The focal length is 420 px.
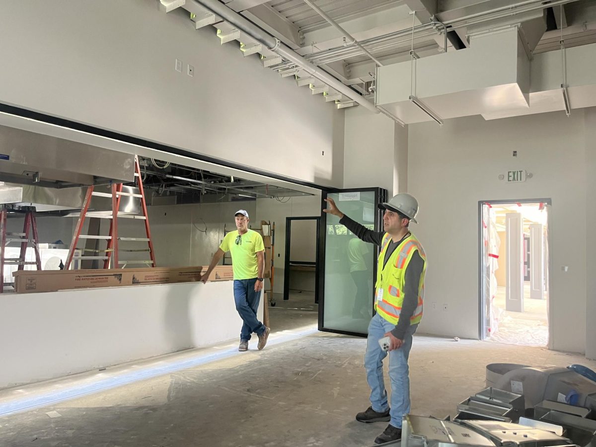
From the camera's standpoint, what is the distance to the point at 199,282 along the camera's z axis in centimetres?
488

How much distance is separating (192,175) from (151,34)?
5.25 m

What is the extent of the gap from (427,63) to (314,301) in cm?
663

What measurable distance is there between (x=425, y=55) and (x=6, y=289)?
5.31 metres

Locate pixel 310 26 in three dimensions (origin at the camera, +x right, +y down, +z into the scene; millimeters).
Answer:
(130, -2030, 4348)

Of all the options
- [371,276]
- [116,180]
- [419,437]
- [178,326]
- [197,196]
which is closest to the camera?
[419,437]

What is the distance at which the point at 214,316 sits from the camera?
502cm

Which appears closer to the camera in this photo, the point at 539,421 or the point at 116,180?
the point at 539,421

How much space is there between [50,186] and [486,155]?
5.35 meters

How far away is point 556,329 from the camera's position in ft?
17.4

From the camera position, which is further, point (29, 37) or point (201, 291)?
point (201, 291)

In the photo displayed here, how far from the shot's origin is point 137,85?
3434 mm

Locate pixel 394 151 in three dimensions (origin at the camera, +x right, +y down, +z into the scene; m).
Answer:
(1.35, -1.01, 5.95)

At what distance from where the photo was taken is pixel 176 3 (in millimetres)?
3479

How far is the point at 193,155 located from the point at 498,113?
3.18m

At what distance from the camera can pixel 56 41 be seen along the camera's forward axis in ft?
9.57

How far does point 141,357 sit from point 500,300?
9.14m

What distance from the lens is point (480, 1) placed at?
3611 mm

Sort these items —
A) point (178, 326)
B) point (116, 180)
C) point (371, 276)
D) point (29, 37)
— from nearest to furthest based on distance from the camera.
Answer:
point (29, 37) → point (116, 180) → point (178, 326) → point (371, 276)

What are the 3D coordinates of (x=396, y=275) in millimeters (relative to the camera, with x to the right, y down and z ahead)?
(608, 323, 2607)

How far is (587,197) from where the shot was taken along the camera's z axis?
511 cm

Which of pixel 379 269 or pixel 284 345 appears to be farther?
pixel 284 345

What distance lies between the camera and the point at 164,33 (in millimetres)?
3646
